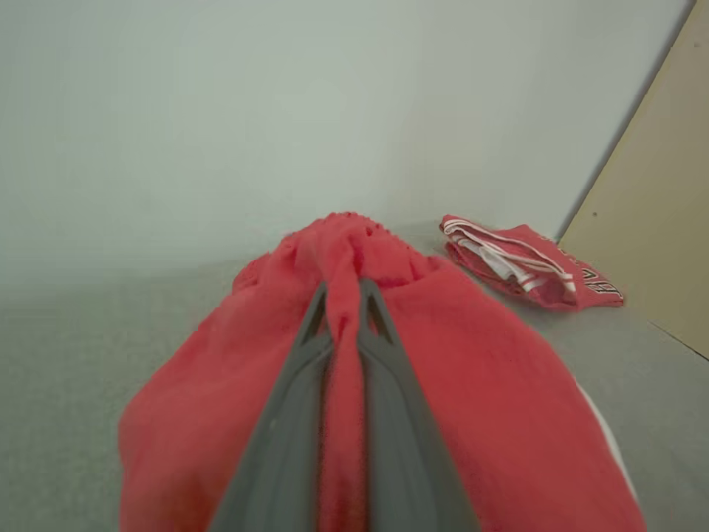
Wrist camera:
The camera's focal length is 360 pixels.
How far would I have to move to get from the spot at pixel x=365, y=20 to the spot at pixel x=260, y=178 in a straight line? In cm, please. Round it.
Roughly 24 centimeters in a straight line.
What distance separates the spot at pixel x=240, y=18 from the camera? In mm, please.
Looks like 380 millimeters.
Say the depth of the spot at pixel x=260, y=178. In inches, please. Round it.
Somewhere near 19 inches.
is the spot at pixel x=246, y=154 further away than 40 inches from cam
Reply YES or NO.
NO
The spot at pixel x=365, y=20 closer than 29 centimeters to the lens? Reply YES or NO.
NO
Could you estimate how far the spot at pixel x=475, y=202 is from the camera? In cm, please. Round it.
The spot at pixel x=475, y=202 sits about 85 centimeters away.
